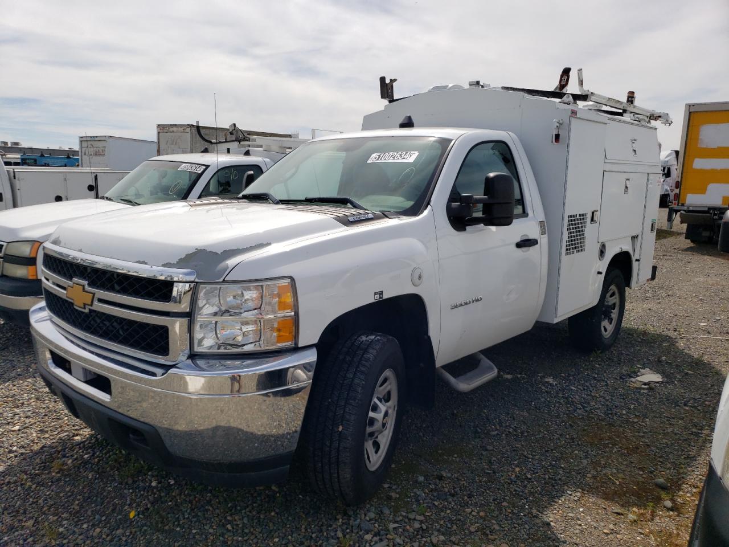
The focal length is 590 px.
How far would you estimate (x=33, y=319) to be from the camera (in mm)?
3311

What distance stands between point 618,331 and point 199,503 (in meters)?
4.54

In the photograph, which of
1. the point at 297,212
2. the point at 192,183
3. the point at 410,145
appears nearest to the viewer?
the point at 297,212

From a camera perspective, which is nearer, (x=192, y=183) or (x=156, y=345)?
(x=156, y=345)

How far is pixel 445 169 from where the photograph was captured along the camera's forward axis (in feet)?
12.0

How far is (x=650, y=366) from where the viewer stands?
5.51 meters

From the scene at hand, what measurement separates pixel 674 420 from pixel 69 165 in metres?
31.0

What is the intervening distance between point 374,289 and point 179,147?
14.3 metres

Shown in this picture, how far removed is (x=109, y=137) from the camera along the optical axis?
20609 mm

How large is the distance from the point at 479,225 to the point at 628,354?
3.05 metres

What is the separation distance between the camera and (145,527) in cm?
288

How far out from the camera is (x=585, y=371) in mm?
5297

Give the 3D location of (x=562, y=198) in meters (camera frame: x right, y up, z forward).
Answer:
(1.50, 0.57, 4.47)

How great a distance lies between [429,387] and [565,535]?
1.01 m

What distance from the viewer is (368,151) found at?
4.01 m

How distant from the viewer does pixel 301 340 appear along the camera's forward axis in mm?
2557

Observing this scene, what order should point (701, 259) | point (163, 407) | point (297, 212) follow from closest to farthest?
point (163, 407)
point (297, 212)
point (701, 259)

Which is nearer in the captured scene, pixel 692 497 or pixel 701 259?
pixel 692 497

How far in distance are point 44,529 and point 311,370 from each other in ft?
5.20

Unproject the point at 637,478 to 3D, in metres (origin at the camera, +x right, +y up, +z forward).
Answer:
(1.63, -1.23, 3.51)

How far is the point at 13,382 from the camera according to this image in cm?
461

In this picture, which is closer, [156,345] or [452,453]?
[156,345]

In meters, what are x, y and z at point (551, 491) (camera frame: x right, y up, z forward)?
(1.06, -1.23, 3.33)
